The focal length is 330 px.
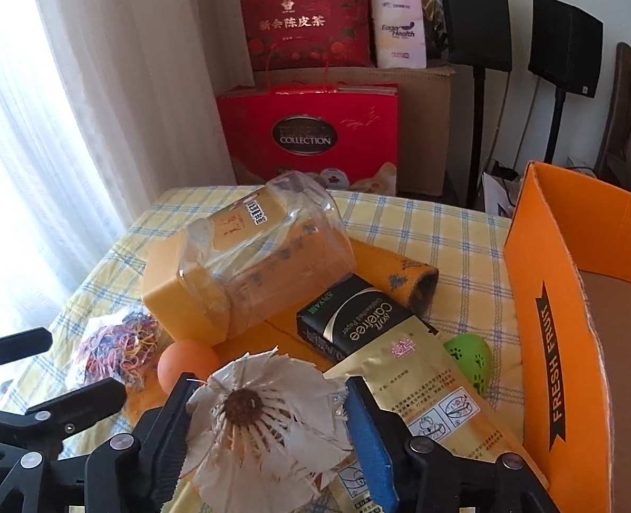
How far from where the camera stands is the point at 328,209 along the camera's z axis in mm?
181

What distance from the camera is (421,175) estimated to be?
625 mm

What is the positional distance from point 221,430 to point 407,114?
588 millimetres

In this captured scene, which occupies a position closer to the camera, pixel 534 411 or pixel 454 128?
pixel 534 411

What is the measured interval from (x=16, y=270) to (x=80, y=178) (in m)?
0.179

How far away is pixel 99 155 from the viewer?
0.309 metres

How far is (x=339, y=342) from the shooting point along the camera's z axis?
0.173 metres

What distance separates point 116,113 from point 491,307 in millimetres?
433

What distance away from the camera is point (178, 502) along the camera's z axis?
0.132m

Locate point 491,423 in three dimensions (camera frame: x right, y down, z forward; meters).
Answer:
(0.087, 0.075, 0.124)

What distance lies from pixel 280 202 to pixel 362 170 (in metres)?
0.400

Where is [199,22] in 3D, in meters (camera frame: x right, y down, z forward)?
(-0.152, -0.354, 0.367)

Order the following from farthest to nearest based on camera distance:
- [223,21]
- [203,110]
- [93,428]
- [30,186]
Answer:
[223,21], [203,110], [30,186], [93,428]

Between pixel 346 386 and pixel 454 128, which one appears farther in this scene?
pixel 454 128

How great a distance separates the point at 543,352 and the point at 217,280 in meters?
0.197

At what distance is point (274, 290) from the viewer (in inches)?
7.42

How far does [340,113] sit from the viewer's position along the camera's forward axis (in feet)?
1.615

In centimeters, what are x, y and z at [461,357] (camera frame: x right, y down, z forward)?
(8.7, 5.5, 16.9)

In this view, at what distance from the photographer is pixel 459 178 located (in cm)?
85.2

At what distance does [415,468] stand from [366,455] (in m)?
0.019

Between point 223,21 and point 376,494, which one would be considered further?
point 223,21

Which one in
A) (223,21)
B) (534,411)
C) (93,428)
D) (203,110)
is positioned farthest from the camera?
(223,21)

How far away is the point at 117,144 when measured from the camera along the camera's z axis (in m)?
0.322
